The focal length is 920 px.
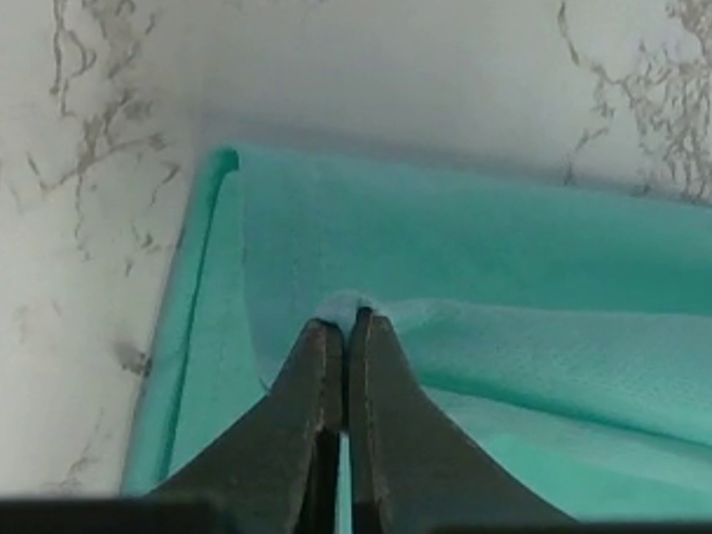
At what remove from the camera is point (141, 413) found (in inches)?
8.73

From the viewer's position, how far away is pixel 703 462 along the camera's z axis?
0.25 meters

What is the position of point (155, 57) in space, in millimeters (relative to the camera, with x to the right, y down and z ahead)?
(-44, -46, 201)

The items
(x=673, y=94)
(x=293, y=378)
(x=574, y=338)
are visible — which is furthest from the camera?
(x=673, y=94)

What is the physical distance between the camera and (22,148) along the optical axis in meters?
0.20

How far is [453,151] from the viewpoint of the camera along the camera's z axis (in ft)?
0.76

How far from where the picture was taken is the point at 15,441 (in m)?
0.21

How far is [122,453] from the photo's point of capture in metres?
0.22

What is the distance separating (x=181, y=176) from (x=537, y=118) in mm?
92

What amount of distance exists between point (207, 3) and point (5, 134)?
52mm

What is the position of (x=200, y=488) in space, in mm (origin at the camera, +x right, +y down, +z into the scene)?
(-14, 20, 82)

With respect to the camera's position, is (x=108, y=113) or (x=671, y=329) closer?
(x=108, y=113)

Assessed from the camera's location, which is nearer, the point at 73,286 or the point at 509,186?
the point at 73,286

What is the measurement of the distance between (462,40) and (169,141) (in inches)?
2.96

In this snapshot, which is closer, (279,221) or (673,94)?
(279,221)

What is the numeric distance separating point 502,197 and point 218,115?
73 mm

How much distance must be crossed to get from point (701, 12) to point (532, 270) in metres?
0.09

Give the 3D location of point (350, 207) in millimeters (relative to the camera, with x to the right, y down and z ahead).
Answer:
(-1, -14, 215)

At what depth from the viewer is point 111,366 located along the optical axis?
21.7cm

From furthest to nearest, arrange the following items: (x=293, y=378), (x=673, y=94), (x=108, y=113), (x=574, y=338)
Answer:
(x=673, y=94), (x=574, y=338), (x=108, y=113), (x=293, y=378)

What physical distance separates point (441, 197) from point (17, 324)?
10.3 cm

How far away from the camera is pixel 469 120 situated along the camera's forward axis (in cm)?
22.9

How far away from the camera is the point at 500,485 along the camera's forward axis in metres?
0.08
